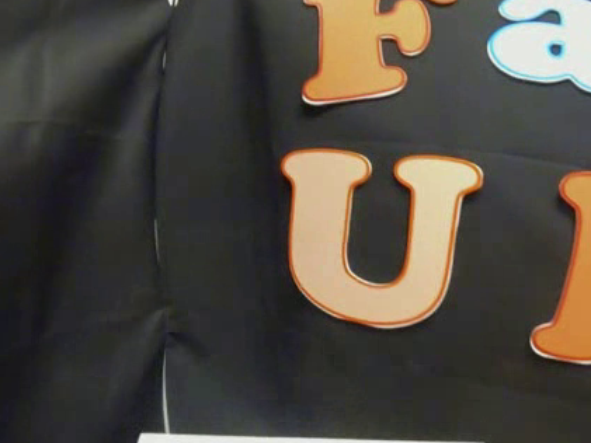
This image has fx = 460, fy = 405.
Which is further off, the spot at (216, 367) or the spot at (44, 295)?
The spot at (216, 367).

Could you check if the spot at (176, 66) is closer to the camera than 70 cm? (yes/no)
No.

What is the distance between the camera and the spot at (555, 13)?
59.0 cm.

Is the spot at (550, 24) farther from the camera than the spot at (249, 373)? (yes/no)
No.

Give an estimate of the distance between the spot at (141, 80) and the spot at (249, 373).
72.7 cm.

Distance of the spot at (141, 80) from the lens?
87.2 cm.

How far is the spot at (216, 367) away from the spot at (176, 66)?
74.6 cm.

